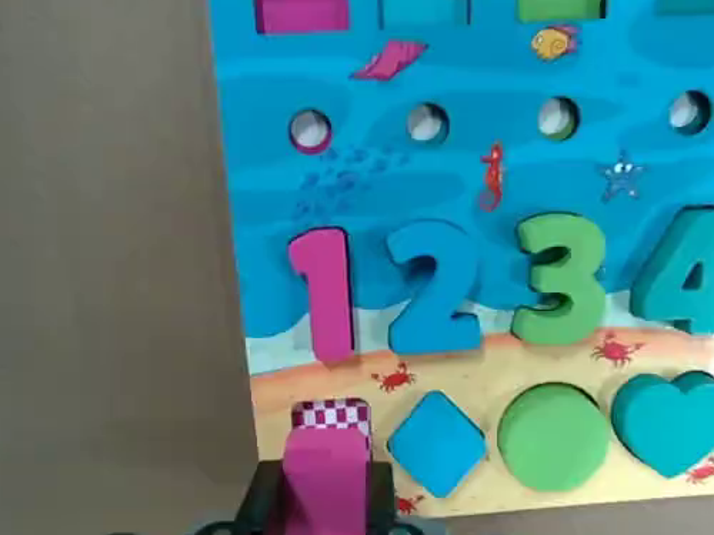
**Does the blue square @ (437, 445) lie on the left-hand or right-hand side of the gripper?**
Right.

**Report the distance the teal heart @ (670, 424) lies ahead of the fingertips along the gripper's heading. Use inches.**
1.0 in.

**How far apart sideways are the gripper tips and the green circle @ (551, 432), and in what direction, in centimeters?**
Right by 7.0 cm.

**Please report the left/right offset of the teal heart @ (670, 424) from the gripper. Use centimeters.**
Right by 10.9 cm.

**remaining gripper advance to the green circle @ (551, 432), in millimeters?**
23 mm.

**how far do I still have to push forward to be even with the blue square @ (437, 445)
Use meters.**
0.020 m.

